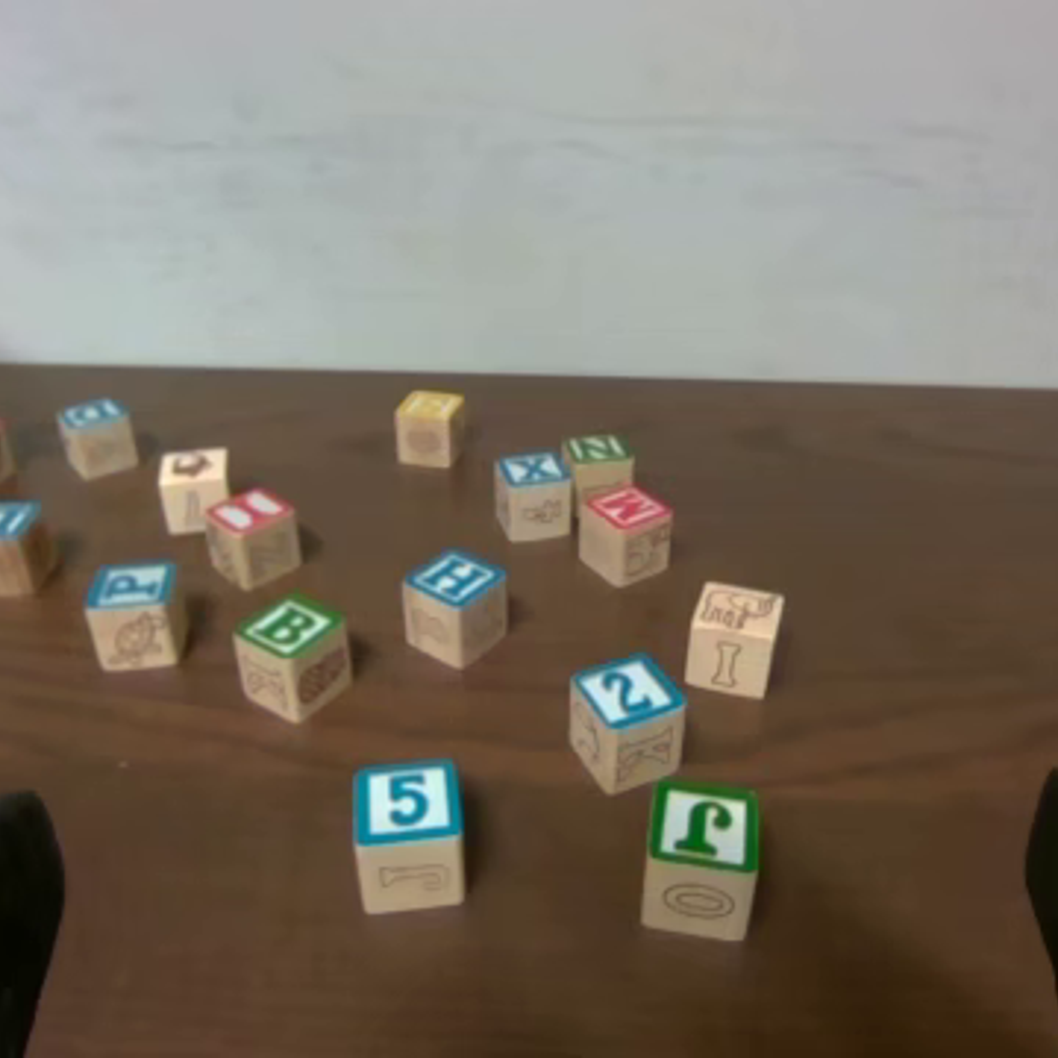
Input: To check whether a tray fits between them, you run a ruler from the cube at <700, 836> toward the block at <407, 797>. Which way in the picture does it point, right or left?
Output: left
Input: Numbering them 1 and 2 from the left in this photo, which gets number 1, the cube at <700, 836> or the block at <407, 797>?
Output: the block
